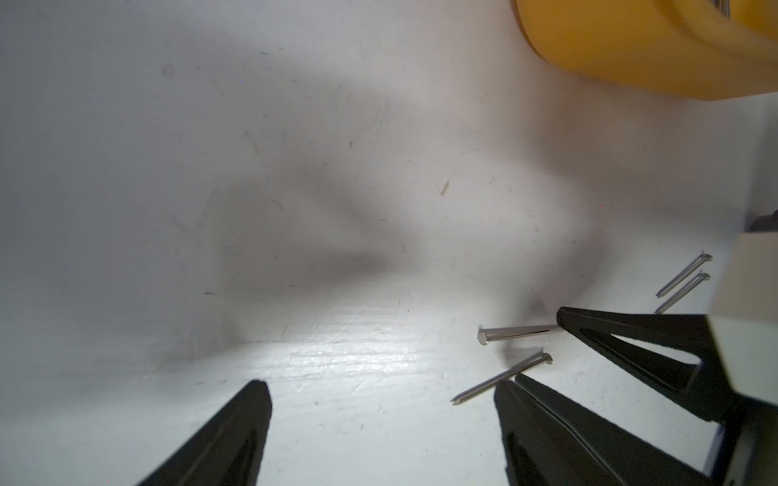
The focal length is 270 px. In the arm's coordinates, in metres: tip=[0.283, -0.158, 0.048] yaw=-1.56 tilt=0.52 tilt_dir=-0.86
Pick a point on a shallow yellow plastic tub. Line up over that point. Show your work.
Shallow yellow plastic tub: pixel (665, 46)
Where the gripper would land: (353, 341)
Error right in the image ≈ 0.115 m
Error up in the image ≈ 0.119 m
Image right, in the arm's axes = (cos(yaw), sin(yaw)) = (cos(-1.56), sin(-1.56)) = (0.011, -1.000)
Image up, in the arm's axes = (-sin(yaw), cos(yaw)) = (1.000, 0.011)
Move = error right · image right + error up · image up = 0.115 · (0.011, -1.000) + 0.119 · (1.000, 0.011) = (0.120, -0.114) m
Target = tip + move = (0.283, -0.158) + (0.120, -0.114) = (0.403, -0.272) m
Length of the move = √(0.120² + (-0.114)²) = 0.166 m
Lined up before moving (within 0.02 m)? 0.166 ≥ 0.02, so no
